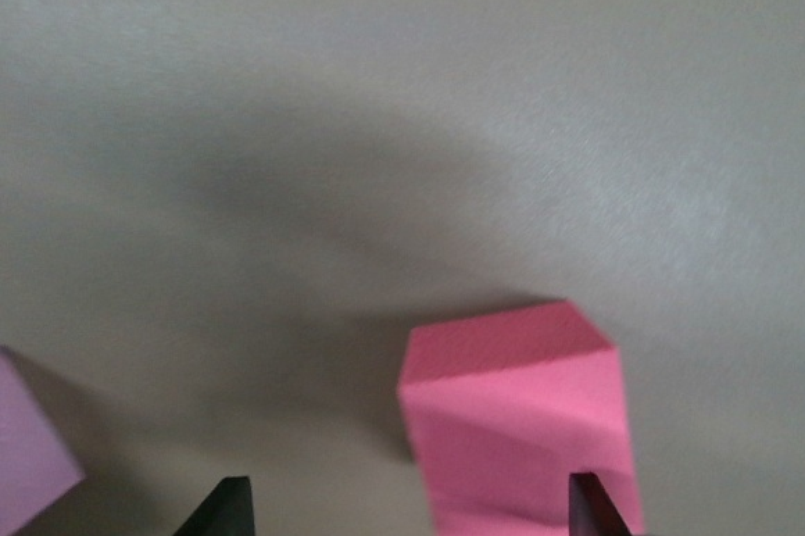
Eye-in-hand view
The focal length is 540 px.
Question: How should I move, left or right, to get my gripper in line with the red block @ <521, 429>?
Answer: right

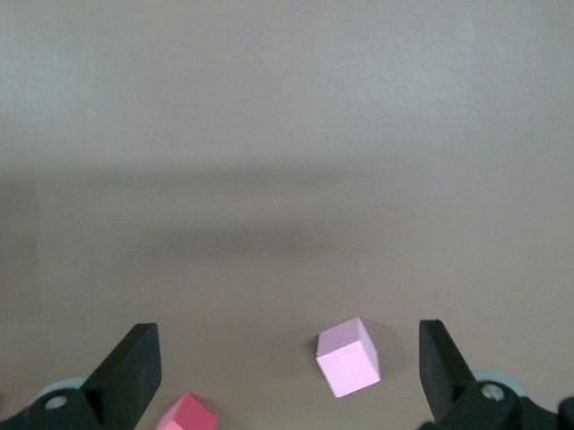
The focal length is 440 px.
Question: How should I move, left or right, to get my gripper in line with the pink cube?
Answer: right

